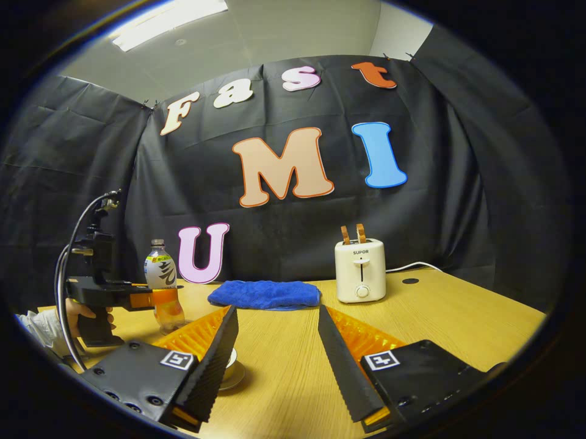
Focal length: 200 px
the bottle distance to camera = 0.297 meters.
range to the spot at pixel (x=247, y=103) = 0.884 meters.
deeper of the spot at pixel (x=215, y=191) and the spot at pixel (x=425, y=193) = The spot at pixel (x=215, y=191).
